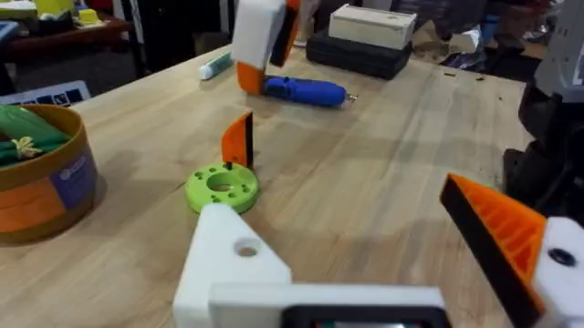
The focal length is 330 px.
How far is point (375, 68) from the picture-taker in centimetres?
77.1

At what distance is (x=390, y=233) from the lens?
15.18 inches

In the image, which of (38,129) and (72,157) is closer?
(72,157)

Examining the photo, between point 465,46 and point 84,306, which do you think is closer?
point 84,306

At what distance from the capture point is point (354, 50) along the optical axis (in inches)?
30.50

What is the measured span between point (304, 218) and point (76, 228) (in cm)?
25.6

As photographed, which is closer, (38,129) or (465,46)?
(38,129)

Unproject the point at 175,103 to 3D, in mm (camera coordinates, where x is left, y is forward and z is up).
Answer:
(213, 623, 120)

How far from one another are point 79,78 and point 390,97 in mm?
2955

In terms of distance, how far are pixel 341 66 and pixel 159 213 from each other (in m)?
0.59

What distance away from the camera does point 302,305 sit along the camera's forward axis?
101 millimetres

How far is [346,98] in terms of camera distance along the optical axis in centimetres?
68.1

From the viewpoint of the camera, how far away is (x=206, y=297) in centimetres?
10.4

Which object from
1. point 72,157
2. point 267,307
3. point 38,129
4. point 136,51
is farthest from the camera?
point 136,51

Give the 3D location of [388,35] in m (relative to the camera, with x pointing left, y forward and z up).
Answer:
(-0.227, 0.763, 0.302)

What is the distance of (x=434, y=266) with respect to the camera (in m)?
0.35

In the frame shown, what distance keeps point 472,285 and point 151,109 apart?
0.55 meters

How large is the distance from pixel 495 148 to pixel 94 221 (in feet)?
1.97

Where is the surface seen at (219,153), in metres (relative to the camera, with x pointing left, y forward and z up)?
(0.105, 0.499, 0.021)

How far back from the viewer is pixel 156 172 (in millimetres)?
453

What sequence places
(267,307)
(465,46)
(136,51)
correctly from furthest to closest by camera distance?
(136,51) → (465,46) → (267,307)

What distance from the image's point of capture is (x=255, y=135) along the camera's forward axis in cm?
54.6

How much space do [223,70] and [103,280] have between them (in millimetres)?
555
